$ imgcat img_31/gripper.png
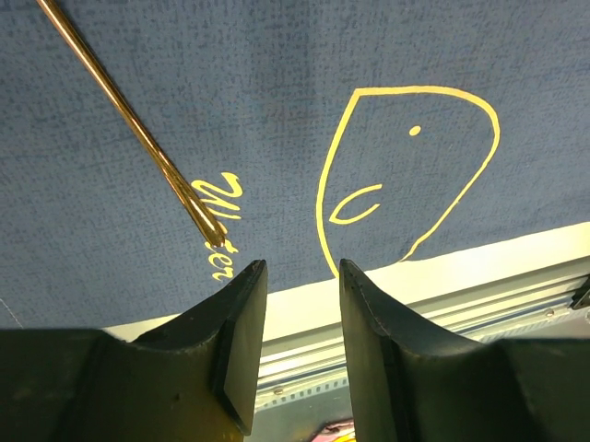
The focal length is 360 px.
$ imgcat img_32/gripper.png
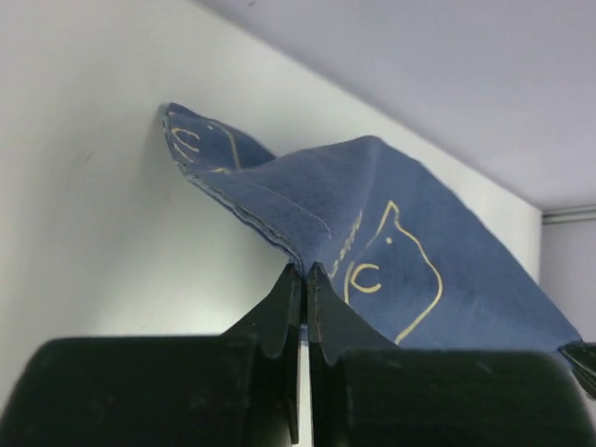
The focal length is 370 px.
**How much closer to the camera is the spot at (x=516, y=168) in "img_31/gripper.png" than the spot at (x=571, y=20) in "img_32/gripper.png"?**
0.16m

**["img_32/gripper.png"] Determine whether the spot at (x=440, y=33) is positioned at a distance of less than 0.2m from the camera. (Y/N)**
N

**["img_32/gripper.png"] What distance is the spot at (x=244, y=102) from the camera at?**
0.49m

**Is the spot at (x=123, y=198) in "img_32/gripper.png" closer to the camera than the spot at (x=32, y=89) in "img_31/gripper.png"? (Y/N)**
N

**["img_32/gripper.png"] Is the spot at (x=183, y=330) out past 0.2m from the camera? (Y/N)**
Y

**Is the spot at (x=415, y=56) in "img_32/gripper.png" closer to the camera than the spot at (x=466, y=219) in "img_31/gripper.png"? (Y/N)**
N

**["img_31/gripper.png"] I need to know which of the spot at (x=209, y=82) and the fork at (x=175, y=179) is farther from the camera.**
The fork at (x=175, y=179)

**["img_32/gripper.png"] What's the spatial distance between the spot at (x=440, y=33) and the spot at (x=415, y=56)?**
0.05m

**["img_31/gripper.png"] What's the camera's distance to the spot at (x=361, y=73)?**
0.16m

